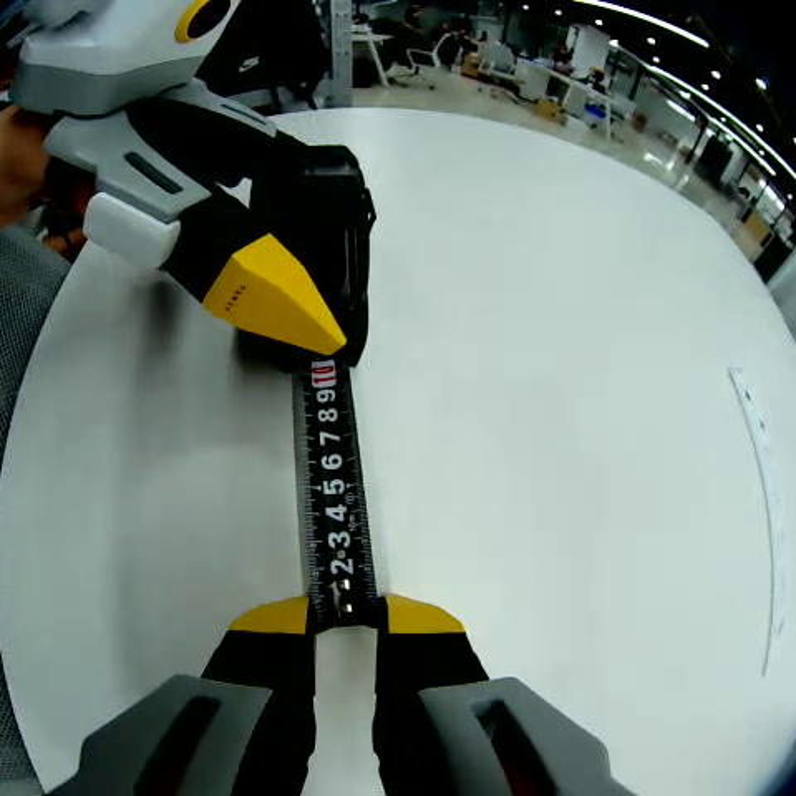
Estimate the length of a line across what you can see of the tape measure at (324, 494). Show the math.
Real span ≈ 2.2 cm
Endpoints: (299, 497), (364, 490)
Span in the image = sqrt((364 - 299)^2 + (497 - 490)^2) = 65 px
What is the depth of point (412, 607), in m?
0.09
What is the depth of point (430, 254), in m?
0.18
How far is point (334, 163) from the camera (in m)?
0.12
